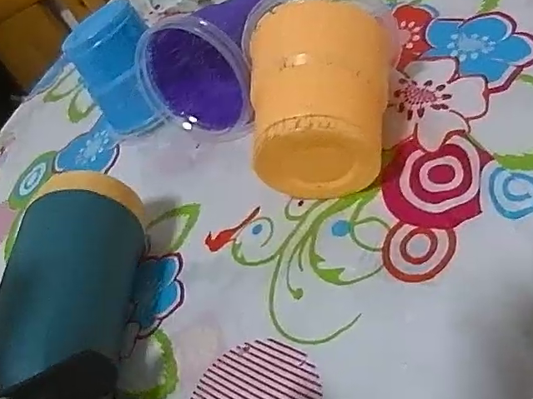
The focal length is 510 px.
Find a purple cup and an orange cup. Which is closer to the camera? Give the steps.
Purple cup: pixel (192, 60), depth: about 28.9 cm
Orange cup: pixel (321, 42), depth: about 19.8 cm
Compare the depths: 19.8 < 28.9
Answer: orange cup
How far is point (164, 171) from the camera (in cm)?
28.9
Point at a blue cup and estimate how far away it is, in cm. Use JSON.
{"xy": [103, 45], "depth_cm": 26.7}
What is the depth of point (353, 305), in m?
0.20
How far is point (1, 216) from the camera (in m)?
0.35
